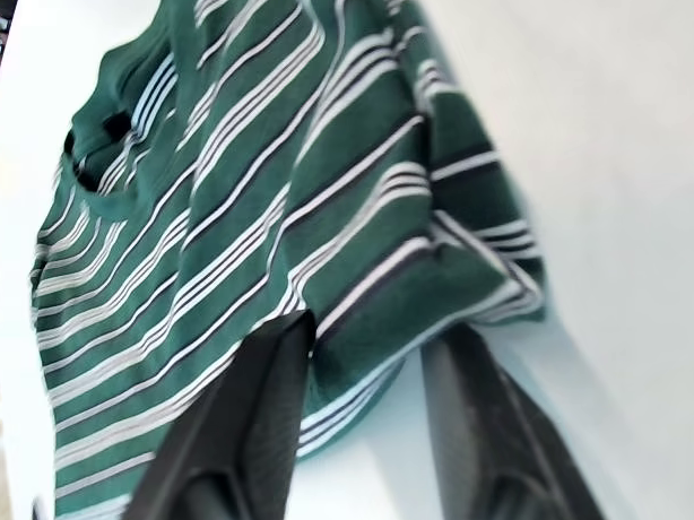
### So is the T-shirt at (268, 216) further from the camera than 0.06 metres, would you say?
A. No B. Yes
B

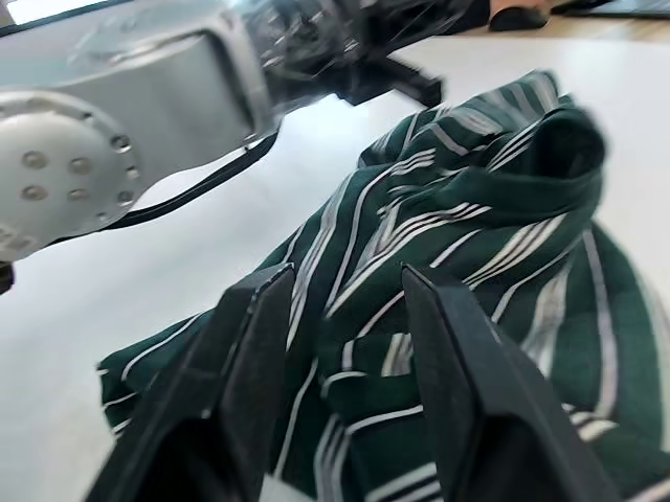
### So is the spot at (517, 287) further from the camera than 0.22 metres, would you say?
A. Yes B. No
B

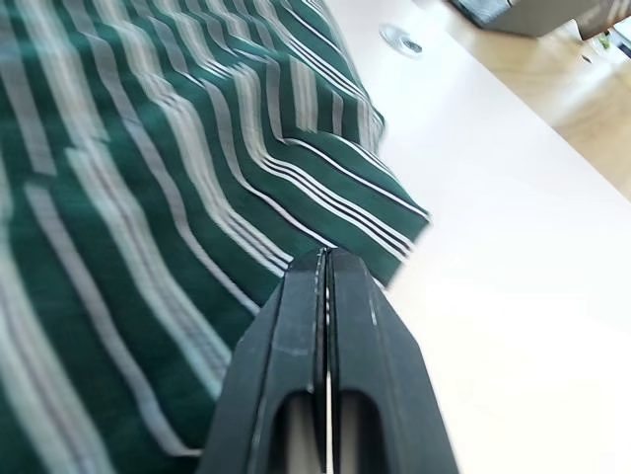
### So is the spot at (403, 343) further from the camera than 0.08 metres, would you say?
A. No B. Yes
A

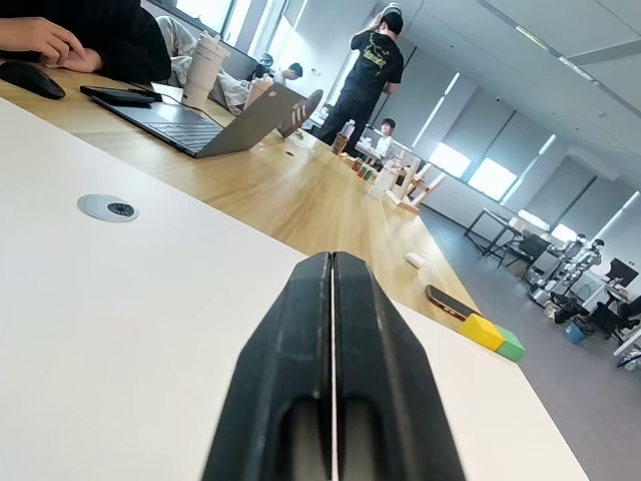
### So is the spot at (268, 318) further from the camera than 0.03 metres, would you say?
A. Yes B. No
A

